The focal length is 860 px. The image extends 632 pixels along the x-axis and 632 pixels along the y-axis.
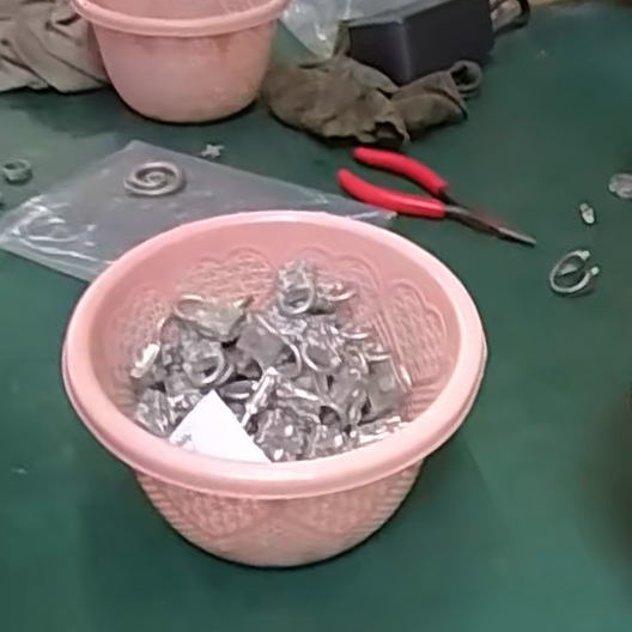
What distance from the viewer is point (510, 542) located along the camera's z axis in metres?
0.351

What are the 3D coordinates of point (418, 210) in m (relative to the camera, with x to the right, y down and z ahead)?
(0.063, -0.065, 0.527)

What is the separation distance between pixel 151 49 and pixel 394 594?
1.242 ft

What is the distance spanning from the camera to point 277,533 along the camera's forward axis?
0.997 ft

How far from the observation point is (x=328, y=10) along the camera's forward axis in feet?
2.429

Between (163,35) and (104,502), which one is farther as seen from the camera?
(163,35)

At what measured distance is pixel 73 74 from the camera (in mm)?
625

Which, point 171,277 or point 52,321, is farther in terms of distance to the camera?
point 52,321

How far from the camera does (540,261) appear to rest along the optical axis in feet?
1.608

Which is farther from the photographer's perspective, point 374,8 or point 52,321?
point 374,8

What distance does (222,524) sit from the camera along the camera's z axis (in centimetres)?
30.2

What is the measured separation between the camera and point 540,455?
0.386 metres

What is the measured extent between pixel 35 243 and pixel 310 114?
0.667 ft

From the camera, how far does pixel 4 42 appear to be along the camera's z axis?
63.7 cm

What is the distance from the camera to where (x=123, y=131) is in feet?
1.963

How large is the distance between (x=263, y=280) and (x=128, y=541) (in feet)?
0.407

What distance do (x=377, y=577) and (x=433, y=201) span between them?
262 mm

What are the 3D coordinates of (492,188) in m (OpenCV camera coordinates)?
(0.115, -0.083, 0.557)

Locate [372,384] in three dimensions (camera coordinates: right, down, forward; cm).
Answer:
(2.4, 2.9, 36.0)

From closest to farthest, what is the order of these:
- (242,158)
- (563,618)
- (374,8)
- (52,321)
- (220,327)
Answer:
(563,618) → (220,327) → (52,321) → (242,158) → (374,8)

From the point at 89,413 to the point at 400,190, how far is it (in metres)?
0.309

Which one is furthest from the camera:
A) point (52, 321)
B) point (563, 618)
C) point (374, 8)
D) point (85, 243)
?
point (374, 8)

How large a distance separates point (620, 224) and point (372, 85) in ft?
0.624
